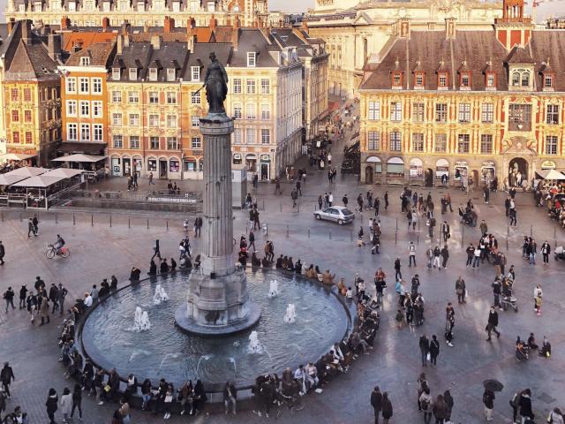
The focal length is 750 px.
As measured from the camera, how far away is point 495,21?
7362 centimetres

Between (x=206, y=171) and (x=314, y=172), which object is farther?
(x=314, y=172)

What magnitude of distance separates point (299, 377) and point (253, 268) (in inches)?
629

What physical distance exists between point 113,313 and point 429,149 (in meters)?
42.6

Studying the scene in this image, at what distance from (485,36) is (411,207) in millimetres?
21928

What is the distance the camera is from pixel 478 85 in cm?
6981

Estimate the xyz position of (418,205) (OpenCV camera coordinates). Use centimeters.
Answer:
(1099, -54, 6069)

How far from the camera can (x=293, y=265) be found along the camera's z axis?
43.5 m

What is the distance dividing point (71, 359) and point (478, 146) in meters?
49.8

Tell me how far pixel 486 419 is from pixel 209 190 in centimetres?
1495

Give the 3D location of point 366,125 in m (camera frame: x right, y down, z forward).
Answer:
(8.12, -8.29, 72.06)

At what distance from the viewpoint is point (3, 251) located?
45562mm

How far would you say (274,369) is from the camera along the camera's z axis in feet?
99.4

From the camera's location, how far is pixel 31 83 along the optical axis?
74.9 meters

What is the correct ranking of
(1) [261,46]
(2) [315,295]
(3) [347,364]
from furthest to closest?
(1) [261,46]
(2) [315,295]
(3) [347,364]

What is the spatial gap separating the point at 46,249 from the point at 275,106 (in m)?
31.3

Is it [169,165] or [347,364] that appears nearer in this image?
[347,364]

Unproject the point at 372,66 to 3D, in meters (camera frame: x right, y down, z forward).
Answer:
(8.77, -14.07, 72.50)

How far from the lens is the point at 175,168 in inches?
2960

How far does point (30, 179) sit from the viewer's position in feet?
201

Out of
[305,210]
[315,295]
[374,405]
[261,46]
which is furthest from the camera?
[261,46]

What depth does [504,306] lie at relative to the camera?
3734 centimetres

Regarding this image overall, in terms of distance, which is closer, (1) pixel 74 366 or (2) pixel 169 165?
(1) pixel 74 366
